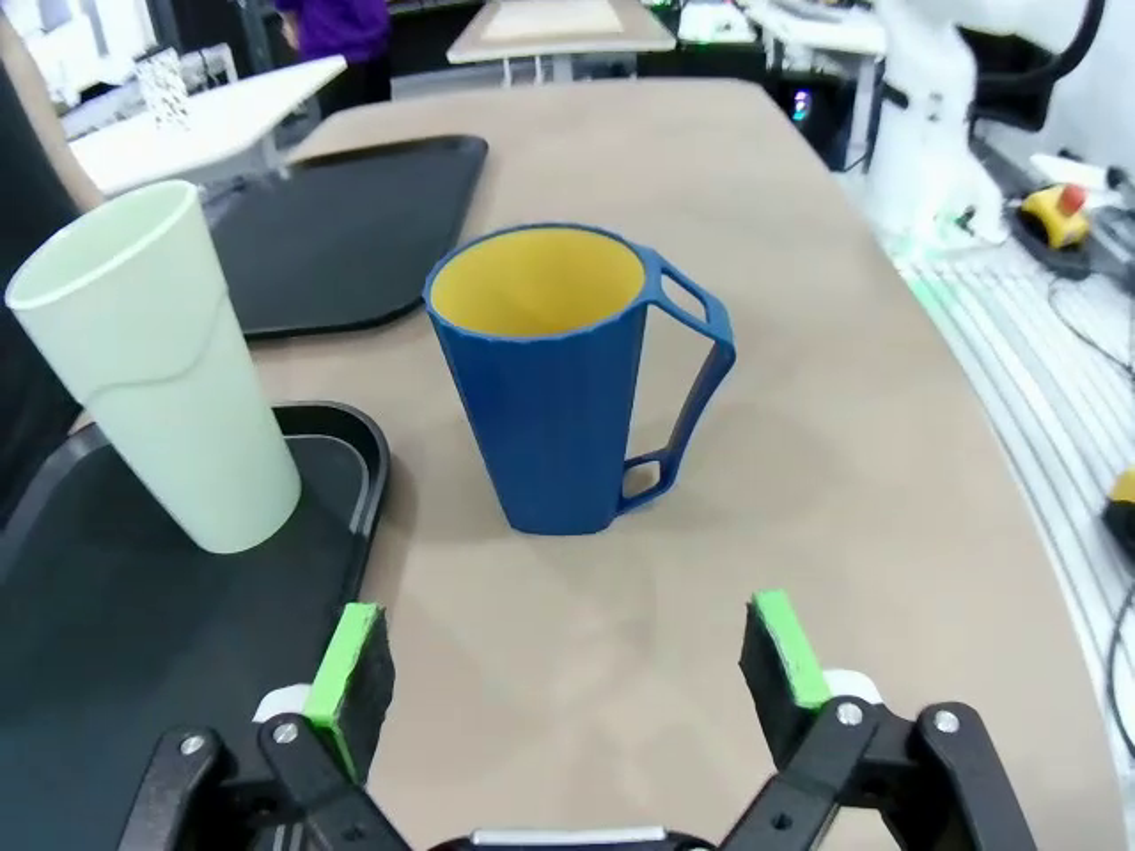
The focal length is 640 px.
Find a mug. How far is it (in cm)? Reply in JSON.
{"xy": [568, 399], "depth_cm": 21.4}
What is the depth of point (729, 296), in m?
0.40
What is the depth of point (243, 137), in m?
0.84
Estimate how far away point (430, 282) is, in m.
0.22
